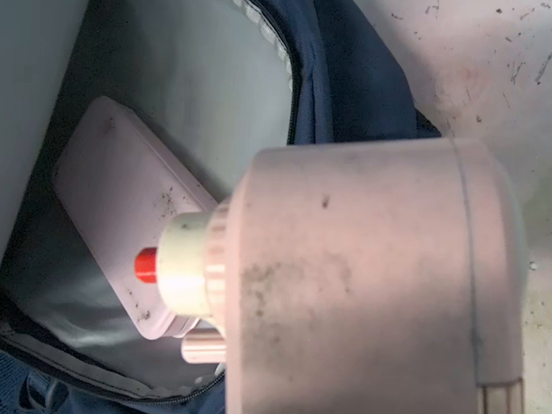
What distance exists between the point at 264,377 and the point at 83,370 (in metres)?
0.247

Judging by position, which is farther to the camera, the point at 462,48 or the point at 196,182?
the point at 196,182

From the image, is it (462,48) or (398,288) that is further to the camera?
(462,48)

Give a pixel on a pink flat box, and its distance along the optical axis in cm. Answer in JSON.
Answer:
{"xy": [122, 202], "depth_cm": 30.2}

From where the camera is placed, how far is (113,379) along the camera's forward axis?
266mm

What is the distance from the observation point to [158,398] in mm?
243

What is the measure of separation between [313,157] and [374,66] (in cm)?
15.7

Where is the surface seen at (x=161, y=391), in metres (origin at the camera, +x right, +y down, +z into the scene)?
(-0.063, 0.102, 0.247)

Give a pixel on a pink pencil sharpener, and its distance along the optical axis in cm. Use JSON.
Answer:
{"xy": [348, 308], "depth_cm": 6.5}

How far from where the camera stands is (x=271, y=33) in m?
0.228

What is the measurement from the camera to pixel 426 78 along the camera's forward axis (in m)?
0.242

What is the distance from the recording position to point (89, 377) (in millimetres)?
268

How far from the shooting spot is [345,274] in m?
0.065

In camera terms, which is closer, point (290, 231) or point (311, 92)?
point (290, 231)

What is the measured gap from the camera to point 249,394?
6.8 cm

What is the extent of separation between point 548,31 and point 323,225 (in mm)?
224

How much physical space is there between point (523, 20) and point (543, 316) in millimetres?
165

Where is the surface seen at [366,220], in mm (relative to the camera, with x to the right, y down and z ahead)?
(16, 2, 66)

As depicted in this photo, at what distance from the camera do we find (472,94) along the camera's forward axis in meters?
0.221
